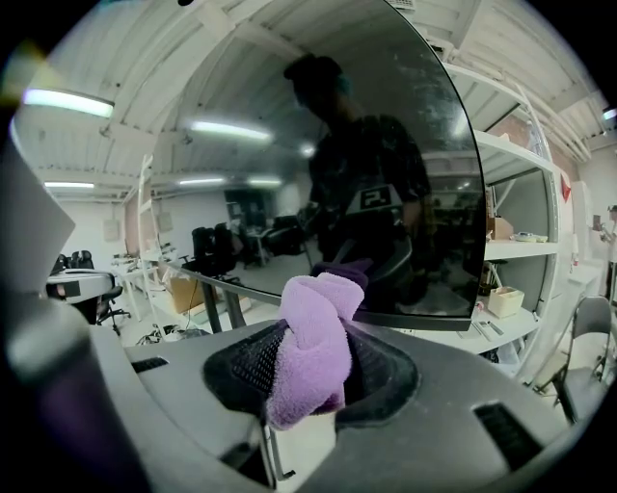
Question: Of the surface at <272, 301> and the surface at <272, 348>, which has the smaller depth?
Answer: The surface at <272, 348>

Question: What's the depth of the surface at <246, 280> in this frame? In centimeters, please. A rough figure will do. Write numbers in words.
Answer: Twenty-three centimetres

Question: How far does the camera sit from the surface at <296, 293>? In centimeters, please. A rough figure will do. Write numbers in words.
Answer: Eleven centimetres

Question: Which is nearer in depth, the surface at <232, 289> or the surface at <206, 324>?
Answer: The surface at <232, 289>

